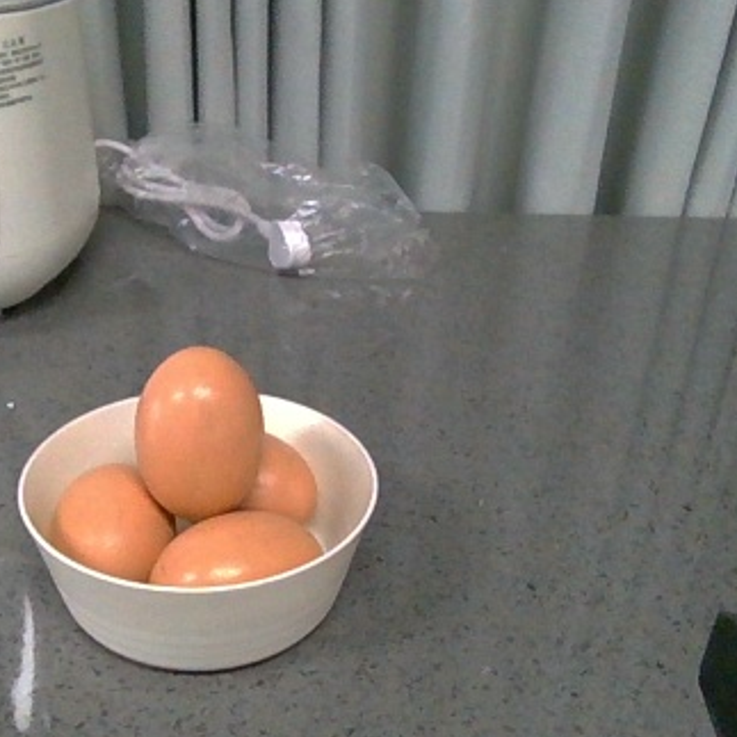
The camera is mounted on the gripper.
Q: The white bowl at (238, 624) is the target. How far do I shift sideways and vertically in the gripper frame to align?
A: Left 1.0cm and down 11.2cm.
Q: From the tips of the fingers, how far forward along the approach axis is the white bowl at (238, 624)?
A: 12.8cm.
